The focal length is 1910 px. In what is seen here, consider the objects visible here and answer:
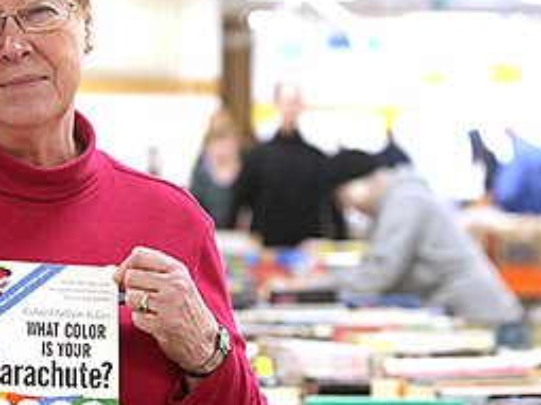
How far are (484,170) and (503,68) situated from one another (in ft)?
6.04

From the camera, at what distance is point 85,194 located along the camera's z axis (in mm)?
2306

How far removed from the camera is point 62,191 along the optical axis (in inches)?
89.9

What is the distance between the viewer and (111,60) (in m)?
19.6

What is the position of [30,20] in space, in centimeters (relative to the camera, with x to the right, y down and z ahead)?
(-28, -21, 223)

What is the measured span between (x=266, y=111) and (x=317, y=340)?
21.8 metres

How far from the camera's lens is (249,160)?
33.8 feet

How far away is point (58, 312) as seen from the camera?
2211 mm

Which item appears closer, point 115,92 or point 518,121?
point 115,92

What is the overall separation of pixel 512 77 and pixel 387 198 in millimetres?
15701

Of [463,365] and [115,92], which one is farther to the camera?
[115,92]

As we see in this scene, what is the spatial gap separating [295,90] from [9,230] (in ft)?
26.9

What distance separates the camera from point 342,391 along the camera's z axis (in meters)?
4.13

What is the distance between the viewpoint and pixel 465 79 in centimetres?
2600

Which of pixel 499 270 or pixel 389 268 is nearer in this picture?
pixel 389 268

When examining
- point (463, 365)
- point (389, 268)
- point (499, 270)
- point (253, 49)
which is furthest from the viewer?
point (253, 49)

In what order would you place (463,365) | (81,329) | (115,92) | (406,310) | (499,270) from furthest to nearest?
(115,92) > (499,270) > (406,310) > (463,365) > (81,329)

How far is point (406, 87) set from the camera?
27.4m

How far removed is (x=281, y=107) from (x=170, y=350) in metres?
8.24

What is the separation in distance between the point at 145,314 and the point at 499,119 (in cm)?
2467

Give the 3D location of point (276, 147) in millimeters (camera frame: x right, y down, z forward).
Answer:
(34, -297, 10286)

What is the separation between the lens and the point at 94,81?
64.7 feet

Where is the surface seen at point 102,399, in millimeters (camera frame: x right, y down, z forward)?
(-194, 229, 2205)
